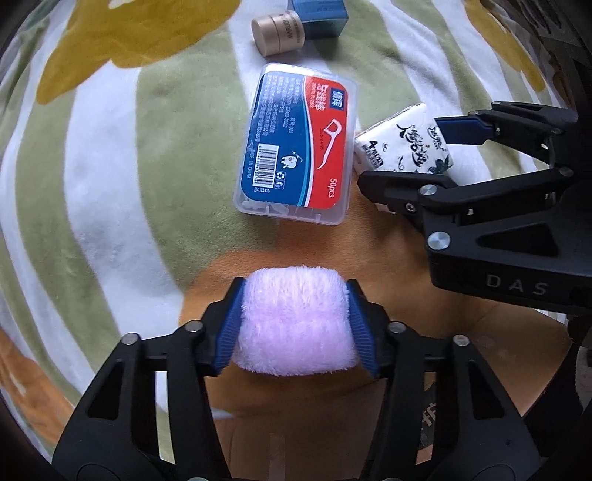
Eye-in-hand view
Question: I'd like the distance from the camera to the spot at (127, 367). Use a full sentence.
Answer: Along the camera's viewing axis, the spot at (127, 367) is 51 mm out.

Question: How distant is the spot at (127, 367) from the spot at (254, 256)? Use a full sentence.
Answer: The segment joining the spot at (254, 256) and the spot at (127, 367) has a length of 93 mm.

Question: What's the distance to the spot at (209, 363) from the camera position? Use a full sentence.
Answer: The camera sees the spot at (209, 363) at a depth of 62 mm.

Question: Along the viewing direction, how far away is the spot at (301, 258)? Use a full sentence.
Answer: The camera's distance to the spot at (301, 258) comes out to 135 mm.

